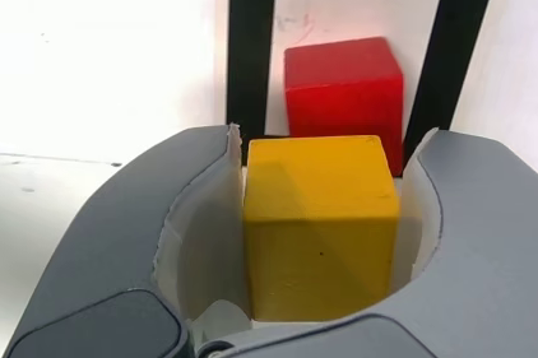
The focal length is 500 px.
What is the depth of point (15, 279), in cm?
29.3
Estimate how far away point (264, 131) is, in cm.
22.3
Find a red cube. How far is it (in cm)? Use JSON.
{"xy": [342, 85], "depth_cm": 16.7}
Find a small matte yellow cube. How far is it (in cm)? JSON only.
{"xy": [291, 251], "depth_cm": 13.1}
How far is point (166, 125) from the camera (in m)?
0.226
